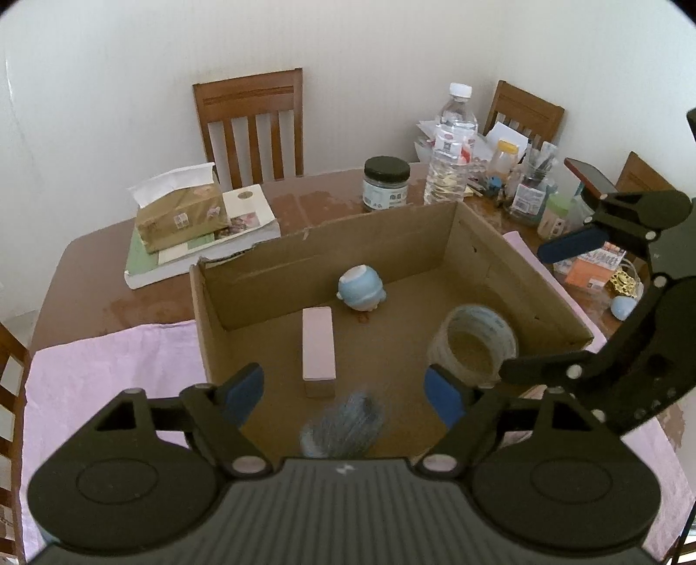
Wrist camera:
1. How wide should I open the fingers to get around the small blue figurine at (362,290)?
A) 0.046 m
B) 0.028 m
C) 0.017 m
A
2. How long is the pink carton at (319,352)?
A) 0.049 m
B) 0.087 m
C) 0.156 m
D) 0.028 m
B
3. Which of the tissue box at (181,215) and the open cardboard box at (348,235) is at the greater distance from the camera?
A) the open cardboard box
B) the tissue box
B
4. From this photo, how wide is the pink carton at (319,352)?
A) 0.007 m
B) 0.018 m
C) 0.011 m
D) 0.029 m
D
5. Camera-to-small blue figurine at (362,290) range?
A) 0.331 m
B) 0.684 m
A
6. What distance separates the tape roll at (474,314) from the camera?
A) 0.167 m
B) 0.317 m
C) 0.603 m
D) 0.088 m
B
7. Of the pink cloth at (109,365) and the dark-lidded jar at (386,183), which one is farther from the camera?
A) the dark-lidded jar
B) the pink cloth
A
